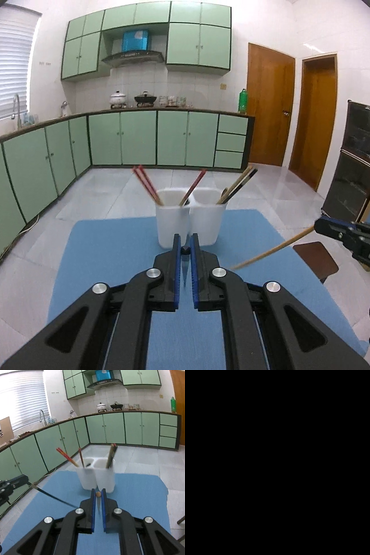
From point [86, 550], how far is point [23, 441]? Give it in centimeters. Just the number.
145.0
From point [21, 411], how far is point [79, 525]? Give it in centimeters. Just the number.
219.8
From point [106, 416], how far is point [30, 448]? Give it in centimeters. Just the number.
160.2
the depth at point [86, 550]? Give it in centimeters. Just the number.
19.7
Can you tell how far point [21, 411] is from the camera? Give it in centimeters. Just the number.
140.6
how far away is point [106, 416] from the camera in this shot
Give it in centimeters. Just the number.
197.4
